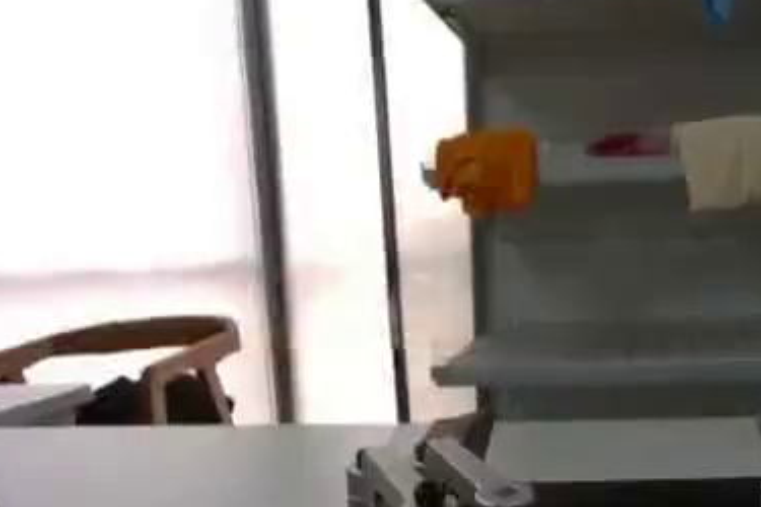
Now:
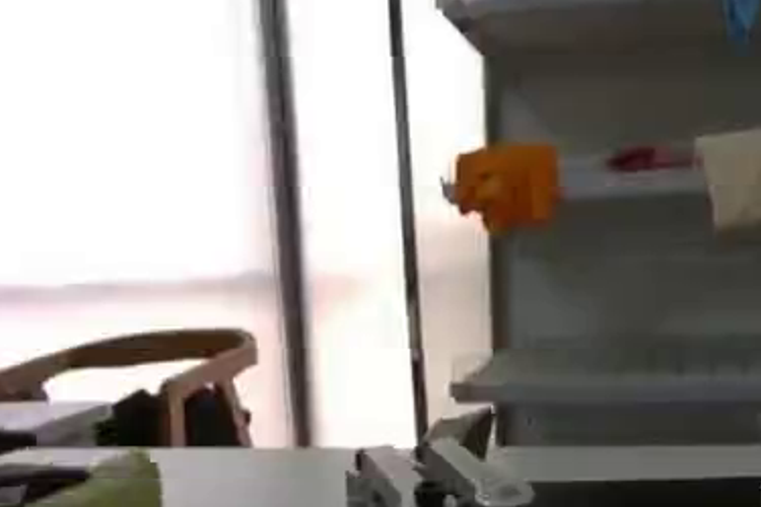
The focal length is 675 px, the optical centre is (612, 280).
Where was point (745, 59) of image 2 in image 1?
[724, 47]
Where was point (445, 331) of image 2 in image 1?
[426, 316]
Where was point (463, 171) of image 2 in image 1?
[444, 157]
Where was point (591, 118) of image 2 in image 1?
[572, 105]
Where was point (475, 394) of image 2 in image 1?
[457, 377]
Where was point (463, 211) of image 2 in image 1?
[444, 197]
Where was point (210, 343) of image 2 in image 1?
[191, 330]
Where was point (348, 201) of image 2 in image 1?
[330, 188]
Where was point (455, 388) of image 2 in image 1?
[436, 371]
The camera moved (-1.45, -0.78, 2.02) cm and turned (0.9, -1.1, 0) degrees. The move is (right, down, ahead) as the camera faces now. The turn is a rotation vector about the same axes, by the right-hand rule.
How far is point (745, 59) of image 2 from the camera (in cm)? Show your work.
In image 1: (724, 47)
Lens distortion: small
With the camera's turn undone = (724, 47) rotated by (-0.9, 1.1, 0) degrees = (737, 58)
Disparity in x = 737 - 745 = -8 px, too small to triangulate
Estimated depth ≈ 149.5 cm
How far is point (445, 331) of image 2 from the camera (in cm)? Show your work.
In image 1: (426, 316)
Lens distortion: small
With the camera's turn undone = (426, 316) rotated by (-0.9, 1.1, 0) degrees = (440, 326)
Disparity in x = 440 - 445 = -5 px, too small to triangulate
Estimated depth ≈ 182.7 cm
